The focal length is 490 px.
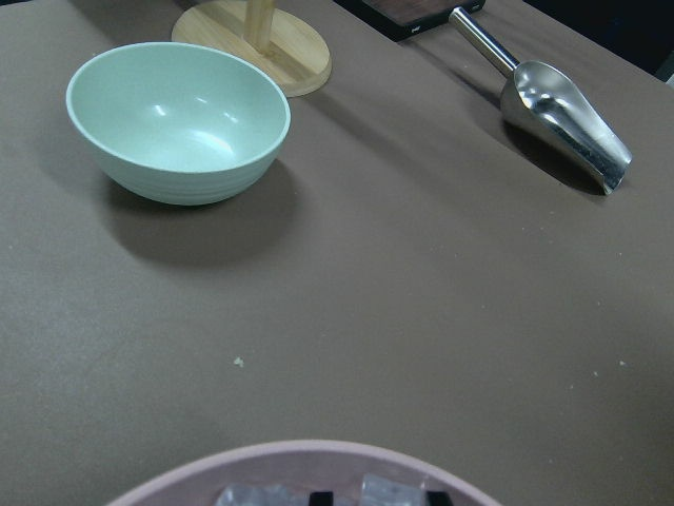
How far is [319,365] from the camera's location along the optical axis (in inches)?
10.91

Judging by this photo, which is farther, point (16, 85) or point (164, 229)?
point (16, 85)

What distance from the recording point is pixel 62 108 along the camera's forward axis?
357 mm

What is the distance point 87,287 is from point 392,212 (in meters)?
0.213

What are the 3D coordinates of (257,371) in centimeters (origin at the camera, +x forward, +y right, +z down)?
(26.6, -4.4, 6.5)

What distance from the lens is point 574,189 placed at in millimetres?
450

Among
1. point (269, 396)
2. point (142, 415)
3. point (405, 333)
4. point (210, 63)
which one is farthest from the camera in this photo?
point (210, 63)

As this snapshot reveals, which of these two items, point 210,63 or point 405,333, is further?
point 210,63

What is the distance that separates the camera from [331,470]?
0.515ft

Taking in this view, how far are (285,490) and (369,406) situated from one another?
0.378ft

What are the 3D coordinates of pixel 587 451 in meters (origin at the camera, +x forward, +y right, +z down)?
(0.283, 0.145, 0.117)

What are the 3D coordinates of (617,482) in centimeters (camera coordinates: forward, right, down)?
(27.5, 15.8, 13.1)

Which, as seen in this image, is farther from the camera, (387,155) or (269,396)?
(387,155)

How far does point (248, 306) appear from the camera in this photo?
290 millimetres

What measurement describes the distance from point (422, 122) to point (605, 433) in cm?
29.7

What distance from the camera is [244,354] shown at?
0.886ft

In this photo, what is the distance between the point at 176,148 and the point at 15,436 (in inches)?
8.16

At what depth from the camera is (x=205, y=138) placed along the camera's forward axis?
36.0cm

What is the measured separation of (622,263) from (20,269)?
0.430 meters

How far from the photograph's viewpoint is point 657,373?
33.3 cm

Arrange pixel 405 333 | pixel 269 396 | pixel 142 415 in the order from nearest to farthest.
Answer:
pixel 142 415, pixel 269 396, pixel 405 333

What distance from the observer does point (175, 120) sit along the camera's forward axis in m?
0.357

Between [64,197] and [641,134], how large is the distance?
58.1 centimetres
